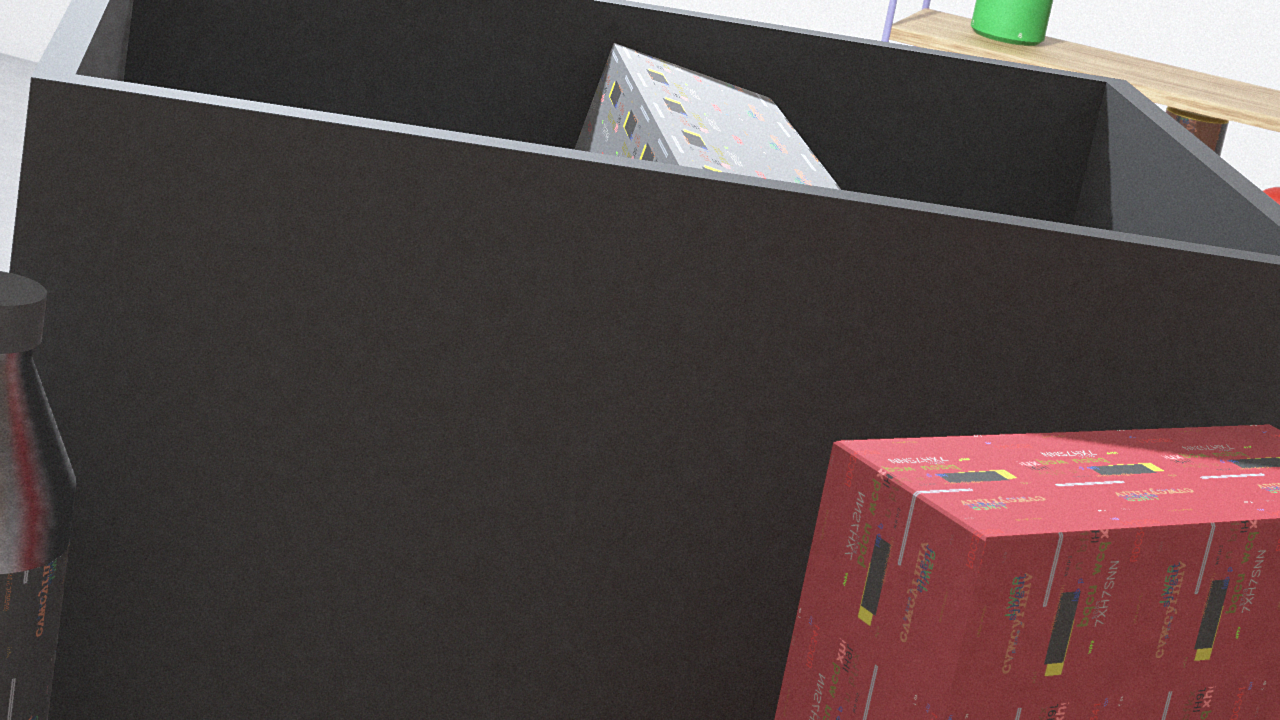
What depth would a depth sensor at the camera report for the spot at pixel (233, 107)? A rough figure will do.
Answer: Estimated at 723 millimeters.
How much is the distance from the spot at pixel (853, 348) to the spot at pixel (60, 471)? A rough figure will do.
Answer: roughly 223 millimeters
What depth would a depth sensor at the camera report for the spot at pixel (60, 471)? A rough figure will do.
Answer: Somewhere near 704 millimeters.
